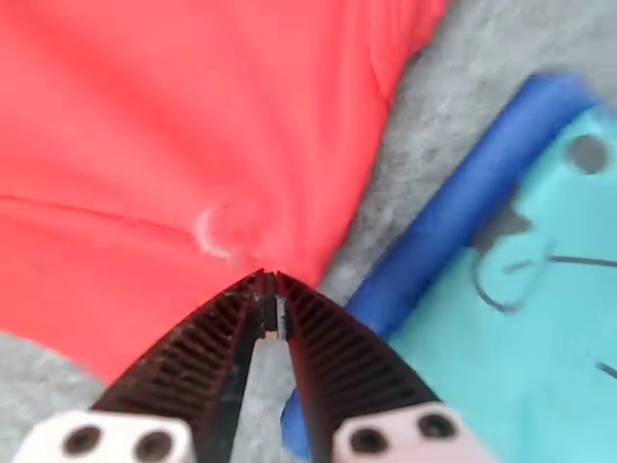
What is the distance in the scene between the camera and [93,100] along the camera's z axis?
0.433ft

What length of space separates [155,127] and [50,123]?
0.031 m

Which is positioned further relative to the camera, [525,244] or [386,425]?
[525,244]

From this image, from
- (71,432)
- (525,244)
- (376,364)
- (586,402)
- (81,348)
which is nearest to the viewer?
(71,432)

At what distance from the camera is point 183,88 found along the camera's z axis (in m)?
0.131

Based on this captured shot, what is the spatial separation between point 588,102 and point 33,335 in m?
0.212

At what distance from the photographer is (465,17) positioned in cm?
12.0

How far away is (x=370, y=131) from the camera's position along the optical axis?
0.434ft

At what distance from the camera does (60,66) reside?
12.8 centimetres

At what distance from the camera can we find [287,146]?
0.136 m

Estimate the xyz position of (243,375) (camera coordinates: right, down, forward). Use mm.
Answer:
(-15, 36, 106)

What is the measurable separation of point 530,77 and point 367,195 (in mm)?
58

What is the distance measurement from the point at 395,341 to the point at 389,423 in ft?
0.219

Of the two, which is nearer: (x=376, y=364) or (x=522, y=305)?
(x=376, y=364)

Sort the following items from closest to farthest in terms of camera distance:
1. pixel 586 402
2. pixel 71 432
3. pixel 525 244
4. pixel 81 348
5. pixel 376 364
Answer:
pixel 71 432, pixel 376 364, pixel 525 244, pixel 586 402, pixel 81 348

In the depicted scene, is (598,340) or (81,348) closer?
(598,340)

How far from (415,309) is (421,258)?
0.017 meters

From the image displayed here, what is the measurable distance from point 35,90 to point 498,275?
14.5 cm

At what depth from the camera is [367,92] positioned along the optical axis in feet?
0.421

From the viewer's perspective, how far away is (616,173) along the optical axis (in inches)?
4.32

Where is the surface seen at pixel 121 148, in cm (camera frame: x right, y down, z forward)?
(-5.7, -2.5, 13.7)

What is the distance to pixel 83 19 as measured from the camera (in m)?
0.124

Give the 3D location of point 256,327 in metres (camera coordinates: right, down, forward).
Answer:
(-0.013, 0.028, 0.120)
